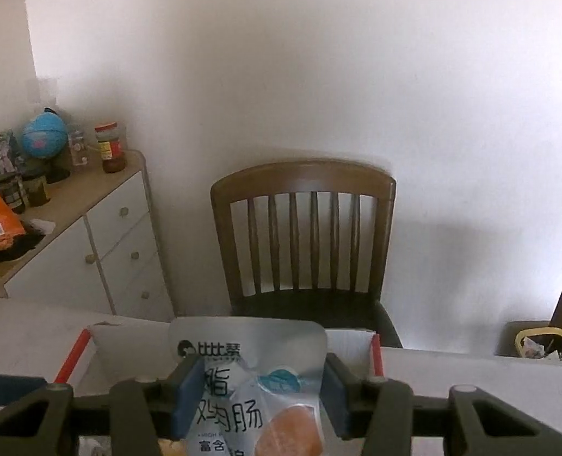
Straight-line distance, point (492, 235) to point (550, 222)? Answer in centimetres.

19.2

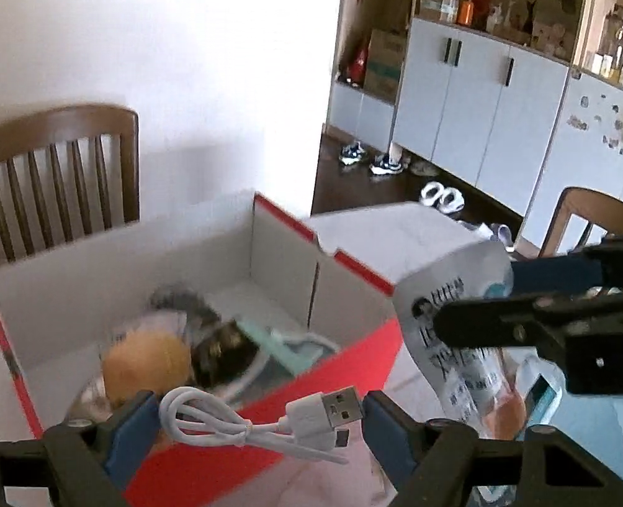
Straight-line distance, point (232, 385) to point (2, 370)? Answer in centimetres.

22.2

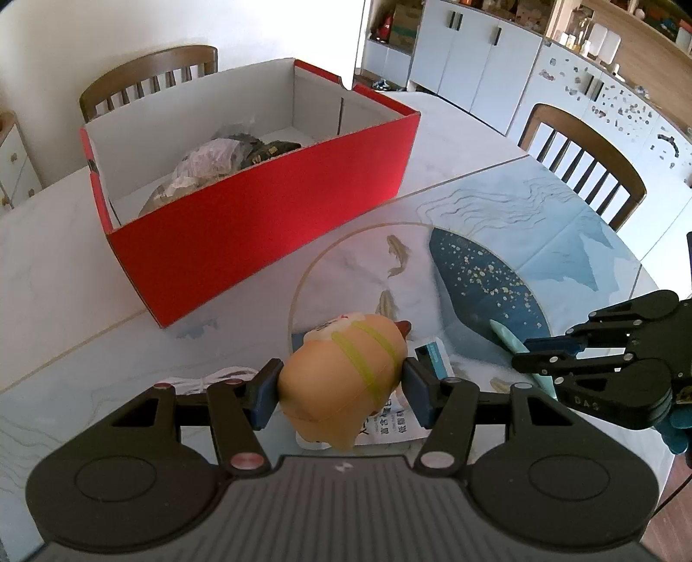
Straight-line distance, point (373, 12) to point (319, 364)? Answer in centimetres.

322.7

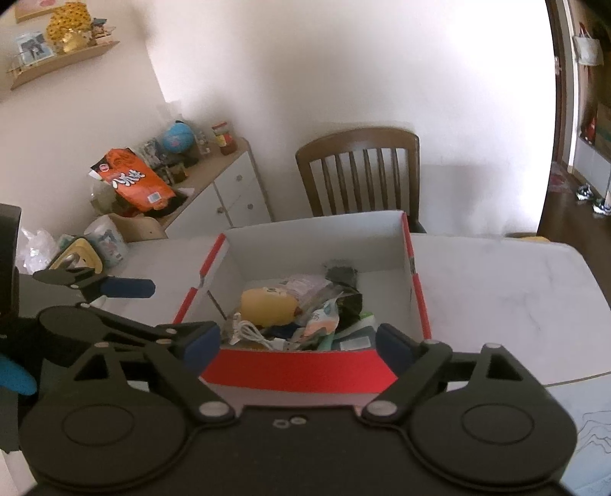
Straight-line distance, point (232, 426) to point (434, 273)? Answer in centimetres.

42.1

